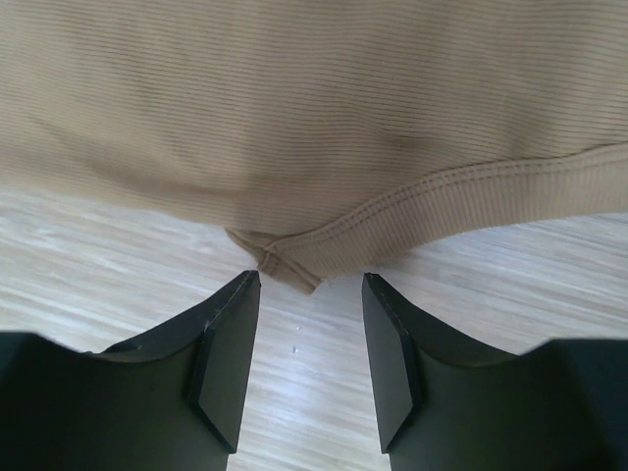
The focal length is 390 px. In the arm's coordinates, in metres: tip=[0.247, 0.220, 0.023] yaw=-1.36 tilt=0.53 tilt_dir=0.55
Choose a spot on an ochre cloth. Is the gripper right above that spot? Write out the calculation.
Ochre cloth: pixel (349, 132)
Going straight down, the gripper lands at: (312, 272)
Offset right in the picture ≈ 0.013 m
Offset up in the picture ≈ 0.056 m
Picture right, in the arm's axes = (cos(yaw), sin(yaw)) = (cos(-1.36), sin(-1.36)) = (0.209, -0.978)
Picture up, in the arm's axes = (-sin(yaw), cos(yaw)) = (0.978, 0.209)
Move = offset right × picture right + offset up × picture up = 0.013 × (0.209, -0.978) + 0.056 × (0.978, 0.209) = (0.057, -0.001) m
Target = tip + move = (0.247, 0.220) + (0.057, -0.001) = (0.304, 0.219) m
Distance to move = √(0.057² + (-0.001)²) = 0.057 m
Lined up (within 0.02 m)? 0.057 ≥ 0.02, so no
